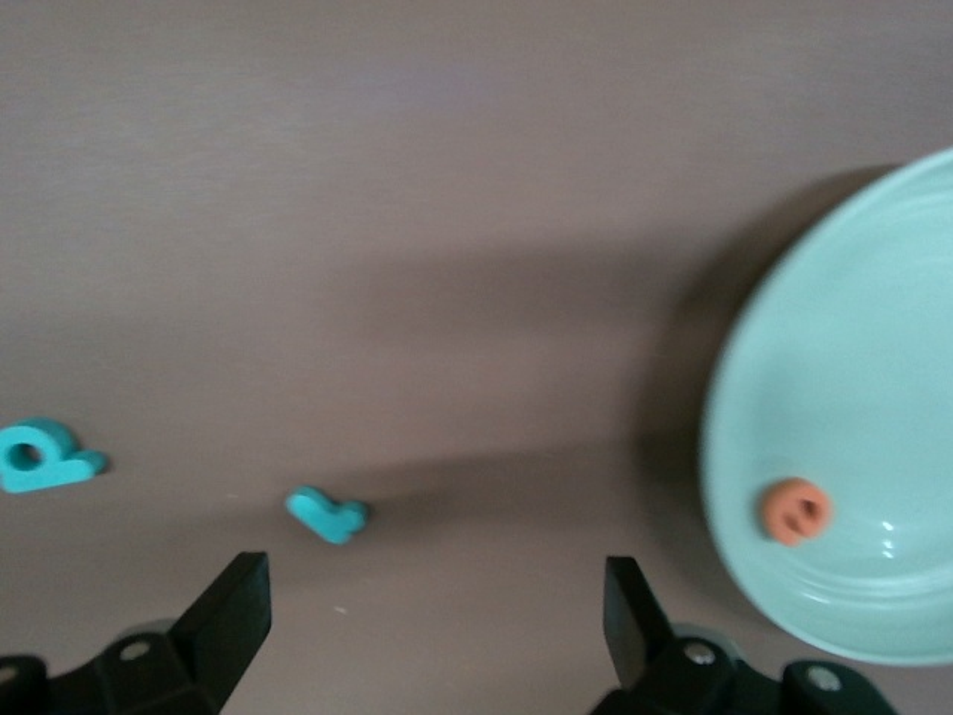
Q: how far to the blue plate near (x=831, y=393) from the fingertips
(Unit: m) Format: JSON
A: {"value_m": 0.160}
